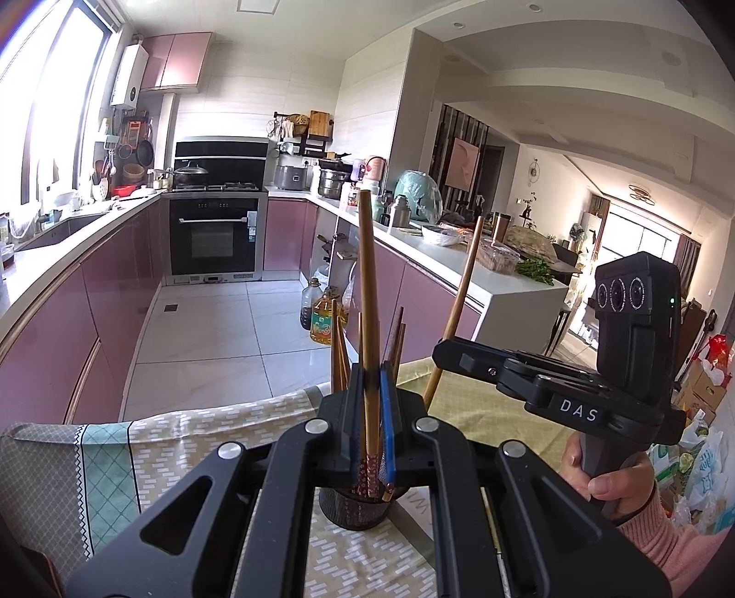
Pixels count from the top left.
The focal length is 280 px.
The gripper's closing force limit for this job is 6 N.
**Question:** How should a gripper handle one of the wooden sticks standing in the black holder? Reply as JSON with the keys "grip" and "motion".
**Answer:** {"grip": "close gently around the stick's upper part", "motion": "lift straight up so the holder does not tip"}

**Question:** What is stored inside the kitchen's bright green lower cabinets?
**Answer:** The lower cabinets are pinkish-purple, not green.

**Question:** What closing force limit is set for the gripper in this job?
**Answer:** The gripper's closing force limit is set to 6 N.

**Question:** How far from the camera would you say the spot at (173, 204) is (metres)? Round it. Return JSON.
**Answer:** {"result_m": 1.7}

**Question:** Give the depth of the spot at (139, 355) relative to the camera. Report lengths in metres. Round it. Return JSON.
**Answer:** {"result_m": 1.2}

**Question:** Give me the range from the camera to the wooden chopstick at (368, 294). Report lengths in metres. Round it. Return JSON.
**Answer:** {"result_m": 0.1}

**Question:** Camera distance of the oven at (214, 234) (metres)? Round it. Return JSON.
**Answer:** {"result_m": 2.0}

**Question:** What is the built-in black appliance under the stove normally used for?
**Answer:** Baking or roasting food.

